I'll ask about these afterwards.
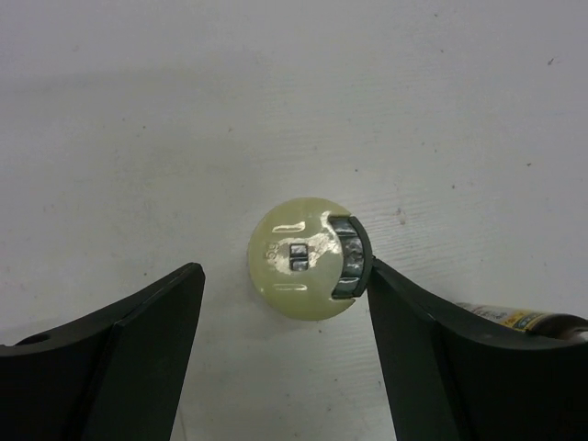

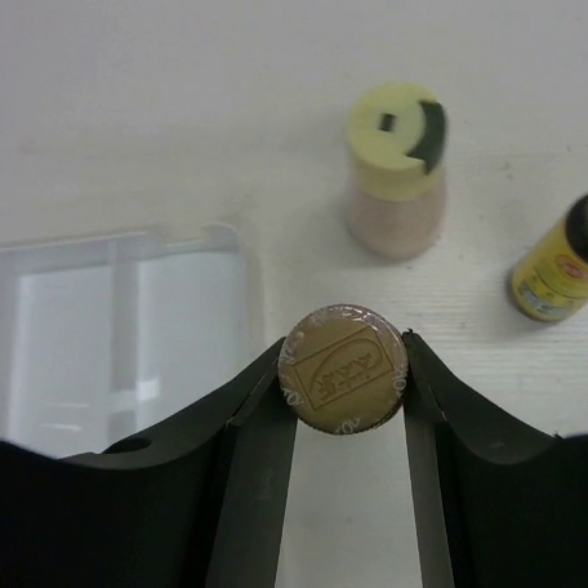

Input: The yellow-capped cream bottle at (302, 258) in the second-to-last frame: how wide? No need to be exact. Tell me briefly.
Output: Close to 5 centimetres.
